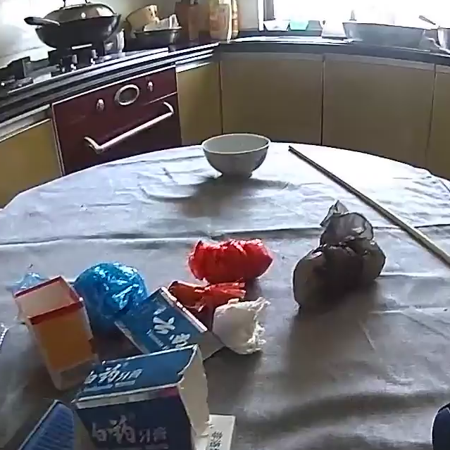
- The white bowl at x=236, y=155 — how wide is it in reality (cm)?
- 10.0cm
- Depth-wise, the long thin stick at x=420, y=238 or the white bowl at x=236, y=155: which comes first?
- the long thin stick
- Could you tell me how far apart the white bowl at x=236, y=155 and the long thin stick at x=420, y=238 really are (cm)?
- 31.8cm
